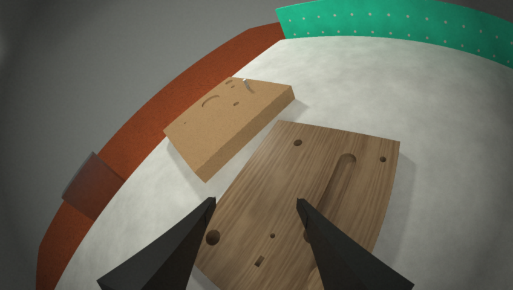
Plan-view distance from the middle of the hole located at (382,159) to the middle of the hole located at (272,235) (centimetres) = 12.0
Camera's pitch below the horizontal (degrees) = 41
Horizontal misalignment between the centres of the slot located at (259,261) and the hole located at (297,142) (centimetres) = 12.6
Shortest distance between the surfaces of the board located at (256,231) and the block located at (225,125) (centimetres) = 2.4
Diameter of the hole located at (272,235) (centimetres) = 0.5
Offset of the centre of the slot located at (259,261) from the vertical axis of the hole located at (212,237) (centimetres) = 5.3
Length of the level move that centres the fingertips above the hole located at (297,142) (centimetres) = 8.8
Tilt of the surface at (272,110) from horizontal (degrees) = 90
